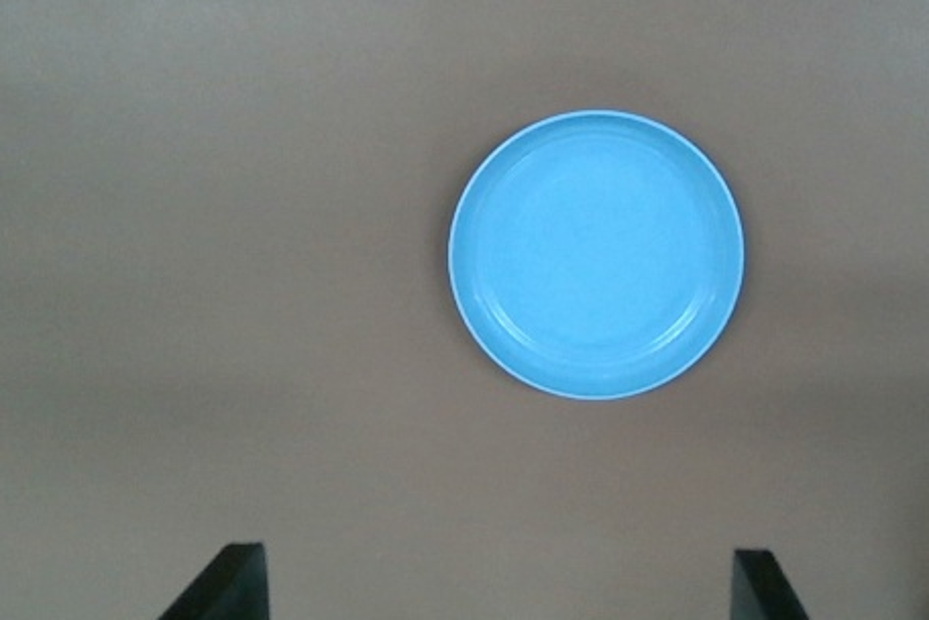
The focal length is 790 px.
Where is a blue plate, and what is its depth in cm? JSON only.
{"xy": [595, 255], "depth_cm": 54.7}
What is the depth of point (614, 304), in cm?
55.4
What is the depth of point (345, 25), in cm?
52.1
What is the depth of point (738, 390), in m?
0.574
